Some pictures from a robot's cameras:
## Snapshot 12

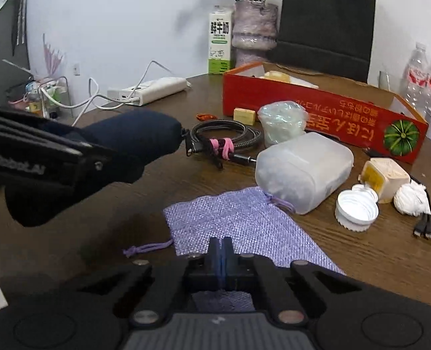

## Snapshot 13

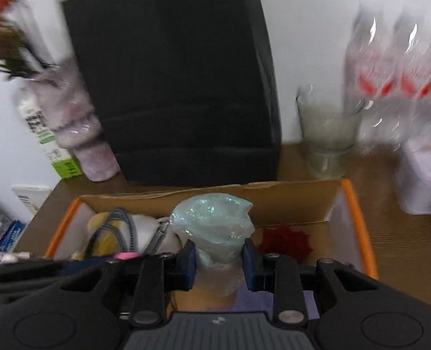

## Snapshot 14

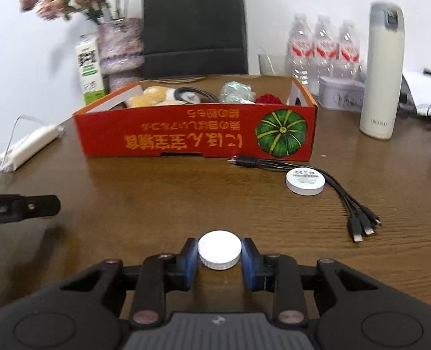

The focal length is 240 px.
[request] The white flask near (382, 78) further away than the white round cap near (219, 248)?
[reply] Yes.
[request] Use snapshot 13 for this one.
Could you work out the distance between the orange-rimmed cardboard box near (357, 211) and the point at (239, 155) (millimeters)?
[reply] 160
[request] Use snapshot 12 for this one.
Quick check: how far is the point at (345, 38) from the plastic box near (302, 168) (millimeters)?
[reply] 494
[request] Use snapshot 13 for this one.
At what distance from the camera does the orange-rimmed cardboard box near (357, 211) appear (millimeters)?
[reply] 195
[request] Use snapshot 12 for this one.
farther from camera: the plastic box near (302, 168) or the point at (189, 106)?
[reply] point at (189, 106)
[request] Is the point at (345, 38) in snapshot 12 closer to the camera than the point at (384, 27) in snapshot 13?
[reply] No.
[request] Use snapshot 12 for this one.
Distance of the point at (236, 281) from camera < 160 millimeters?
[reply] Yes.
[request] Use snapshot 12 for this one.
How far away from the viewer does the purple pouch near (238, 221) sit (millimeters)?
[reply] 187
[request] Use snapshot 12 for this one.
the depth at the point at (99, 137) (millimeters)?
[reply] 150
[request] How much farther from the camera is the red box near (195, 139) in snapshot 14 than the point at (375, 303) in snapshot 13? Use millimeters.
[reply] 240
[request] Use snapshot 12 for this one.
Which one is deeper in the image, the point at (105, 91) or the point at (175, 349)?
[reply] point at (105, 91)
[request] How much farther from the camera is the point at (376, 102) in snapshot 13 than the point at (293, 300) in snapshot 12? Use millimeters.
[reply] 201
